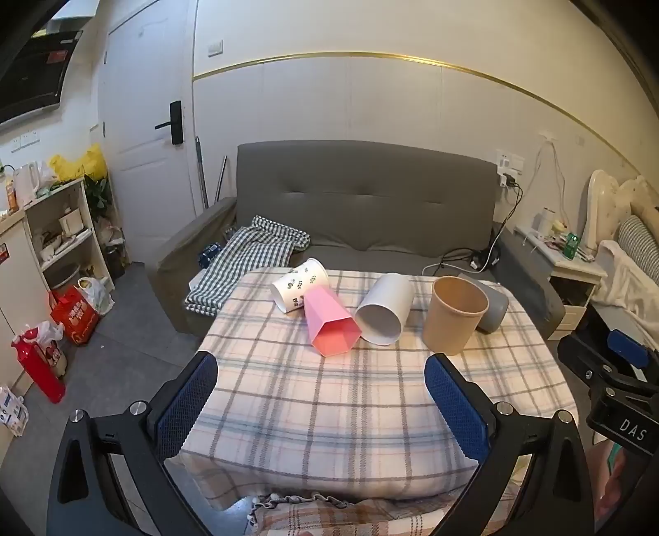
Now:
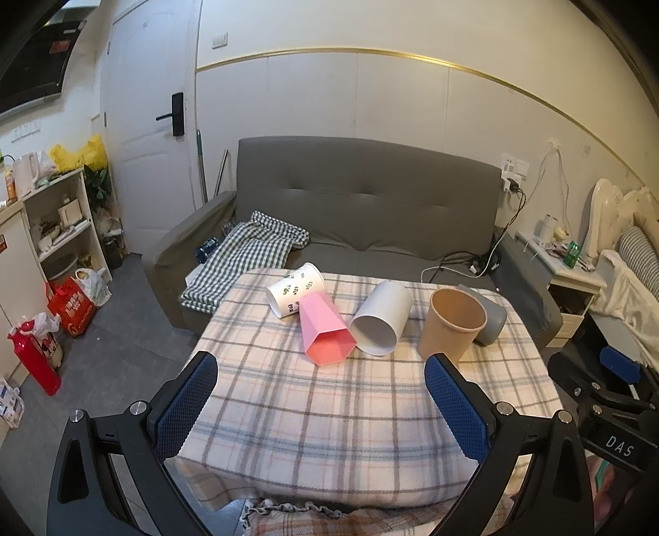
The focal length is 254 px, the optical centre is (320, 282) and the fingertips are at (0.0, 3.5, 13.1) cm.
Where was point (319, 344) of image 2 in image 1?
[325, 336]
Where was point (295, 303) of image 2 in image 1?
[299, 297]
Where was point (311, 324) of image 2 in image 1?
[316, 316]
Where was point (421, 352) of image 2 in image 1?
[426, 340]
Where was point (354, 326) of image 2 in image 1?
[358, 316]
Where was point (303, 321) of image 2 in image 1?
[308, 314]
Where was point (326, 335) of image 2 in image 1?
[332, 325]
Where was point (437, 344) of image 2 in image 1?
[441, 332]
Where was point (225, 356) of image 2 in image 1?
[232, 351]
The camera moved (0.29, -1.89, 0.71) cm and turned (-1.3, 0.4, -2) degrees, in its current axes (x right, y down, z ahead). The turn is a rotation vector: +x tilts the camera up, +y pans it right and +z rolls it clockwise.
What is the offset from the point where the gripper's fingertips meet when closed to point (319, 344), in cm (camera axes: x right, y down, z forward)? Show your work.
Same point in image 1: (325, 336)
Lens distortion: too large to triangulate
Depth by eye ≈ 33.7 cm
Right of the camera ≈ -0.1 cm
Down from the camera ≈ 8.4 cm
Offset = (right, down, depth) − fingertips = (-0.1, 8.4, 33.7) − (0.0, 3.5, 13.1) = (-0.1, 4.9, 20.6) cm
Is that point where the fingertips would close? no
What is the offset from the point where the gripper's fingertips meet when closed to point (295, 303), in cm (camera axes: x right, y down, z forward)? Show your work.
Same point in image 1: (299, 297)
Lens distortion: small
With the camera's turn undone = (299, 297) rotated by (1.3, -0.4, 2) degrees = (297, 290)
Disparity in y = 290 − 303 = -13 px
Pixels from centre = 290 − 282 = 8 px
Depth = (focal length × move down − pixels from centre × move ahead) ÷ disparity = (254 × (-1.89) − 8 × 0.71) ÷ (-13) = (-480.06 − 5.68) ÷ (-13) = -485.74 ÷ (-13) = 37.4 cm
Right of the camera = (x − centre x) × depth ÷ focal length = (295 − 320) × 37.4 ÷ 254 = -3.7 cm
Down from the camera = (y − centre y) × depth ÷ focal length = (303 − 282) × 37.4 ÷ 254 = 3.1 cm
Offset = (right, down, depth) − fingertips = (-3.7, 3.1, 37.4) − (0.0, 3.5, 13.1) = (-3.7, -0.4, 24.3) cm
Is that point where the fingertips would close? no
